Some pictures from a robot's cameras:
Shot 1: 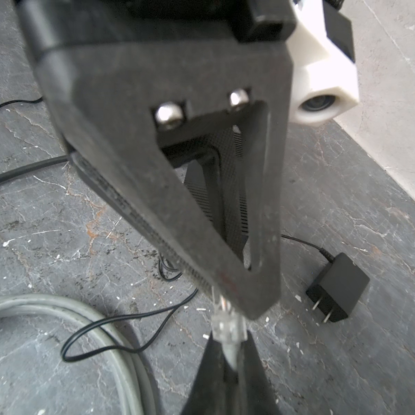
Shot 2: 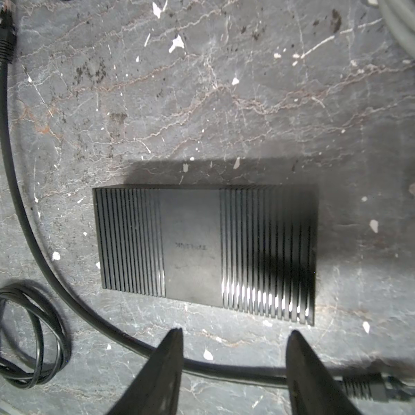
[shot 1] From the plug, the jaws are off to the left as seen in the photo.
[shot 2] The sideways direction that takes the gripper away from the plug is right.
